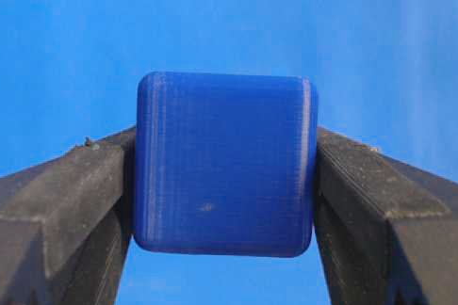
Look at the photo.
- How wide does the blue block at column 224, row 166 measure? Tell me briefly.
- The width of the blue block at column 224, row 166 is 4.0 cm.
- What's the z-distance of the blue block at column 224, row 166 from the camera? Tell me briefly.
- The camera sees the blue block at column 224, row 166 at a depth of 13.5 cm.
